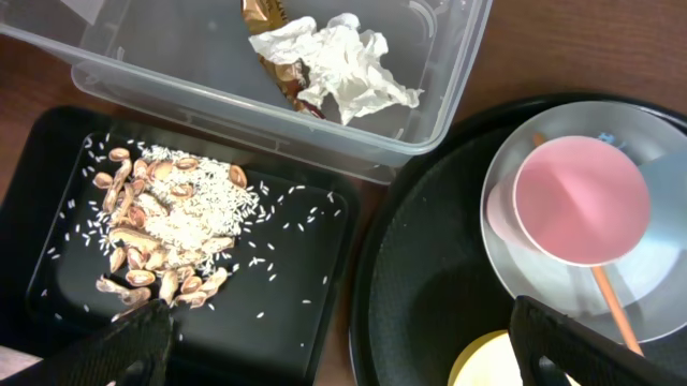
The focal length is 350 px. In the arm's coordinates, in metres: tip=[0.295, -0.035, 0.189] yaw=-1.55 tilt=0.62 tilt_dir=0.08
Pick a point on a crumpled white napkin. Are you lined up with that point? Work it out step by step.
Crumpled white napkin: at (344, 70)
Going straight down, the gripper lands at: (352, 275)
Offset right in the image ≈ -0.007 m
Offset up in the image ≈ 0.157 m
Image right, in the arm's axes = (cos(yaw), sin(yaw)) = (cos(-1.55), sin(-1.55)) = (0.021, -1.000)
Image up, in the arm's axes = (-sin(yaw), cos(yaw)) = (1.000, 0.021)
Move = offset right × image right + offset up × image up = -0.007 × (0.021, -1.000) + 0.157 × (1.000, 0.021) = (0.157, 0.010) m
New position = tip + move = (0.295, -0.035) + (0.157, 0.010) = (0.452, -0.025) m
Length of the move = √(0.157² + 0.010²) = 0.157 m
Lined up (within 0.02 m)? 0.157 ≥ 0.02, so no
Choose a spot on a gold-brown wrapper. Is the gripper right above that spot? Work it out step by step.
Gold-brown wrapper: at (286, 76)
Going straight down, the gripper lands at: (352, 275)
Offset right in the image ≈ -0.055 m
Offset up in the image ≈ 0.160 m
Image right, in the arm's axes = (cos(yaw), sin(yaw)) = (cos(-1.55), sin(-1.55)) = (0.021, -1.000)
Image up, in the arm's axes = (-sin(yaw), cos(yaw)) = (1.000, 0.021)
Move = offset right × image right + offset up × image up = -0.055 × (0.021, -1.000) + 0.160 × (1.000, 0.021) = (0.159, 0.058) m
New position = tip + move = (0.295, -0.035) + (0.159, 0.058) = (0.454, 0.023) m
Length of the move = √(0.159² + 0.058²) = 0.169 m
Lined up (within 0.02 m)? 0.169 ≥ 0.02, so no
